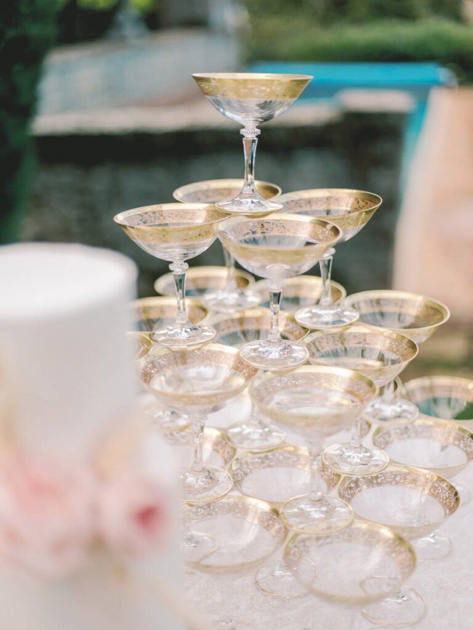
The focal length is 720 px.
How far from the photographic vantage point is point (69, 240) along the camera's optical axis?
313 centimetres

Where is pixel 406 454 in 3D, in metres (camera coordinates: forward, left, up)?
(1.01, -0.24, -0.20)

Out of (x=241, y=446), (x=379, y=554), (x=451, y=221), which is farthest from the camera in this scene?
(x=451, y=221)

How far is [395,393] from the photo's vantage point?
103cm

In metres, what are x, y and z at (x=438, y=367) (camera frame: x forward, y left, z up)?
(2.73, -0.77, -0.20)

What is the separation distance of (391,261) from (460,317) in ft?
1.27

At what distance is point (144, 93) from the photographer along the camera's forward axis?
25.2 ft

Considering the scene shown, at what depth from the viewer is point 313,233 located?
955 millimetres

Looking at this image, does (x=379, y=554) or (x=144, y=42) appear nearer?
(x=379, y=554)

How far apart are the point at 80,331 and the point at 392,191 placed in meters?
2.74

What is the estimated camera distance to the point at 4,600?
0.54 m

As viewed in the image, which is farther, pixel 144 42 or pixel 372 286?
pixel 144 42

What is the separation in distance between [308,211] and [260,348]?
0.83ft

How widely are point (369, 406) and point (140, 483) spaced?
0.58 meters

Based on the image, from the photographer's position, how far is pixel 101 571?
0.54 meters

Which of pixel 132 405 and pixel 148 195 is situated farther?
pixel 148 195

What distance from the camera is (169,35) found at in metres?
8.88

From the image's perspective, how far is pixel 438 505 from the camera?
2.85 ft

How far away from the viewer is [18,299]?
52cm

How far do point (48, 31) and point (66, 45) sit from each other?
4772 millimetres

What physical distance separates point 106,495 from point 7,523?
0.07 m

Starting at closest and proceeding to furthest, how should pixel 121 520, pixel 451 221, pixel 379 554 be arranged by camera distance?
pixel 121 520 → pixel 379 554 → pixel 451 221

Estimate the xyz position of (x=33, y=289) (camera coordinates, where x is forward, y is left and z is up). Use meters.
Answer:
(0.53, 0.15, 0.02)
